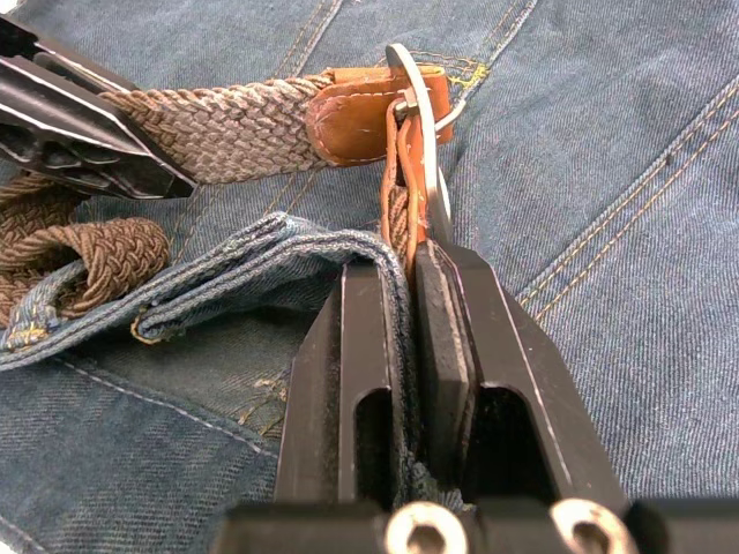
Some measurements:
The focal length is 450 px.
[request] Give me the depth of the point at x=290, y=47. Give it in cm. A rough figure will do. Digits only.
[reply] 23
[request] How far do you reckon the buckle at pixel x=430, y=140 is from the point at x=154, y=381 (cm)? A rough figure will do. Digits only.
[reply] 9
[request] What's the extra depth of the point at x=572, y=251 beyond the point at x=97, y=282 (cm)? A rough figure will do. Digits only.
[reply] 4
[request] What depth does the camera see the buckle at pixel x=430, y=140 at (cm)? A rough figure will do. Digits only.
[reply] 10
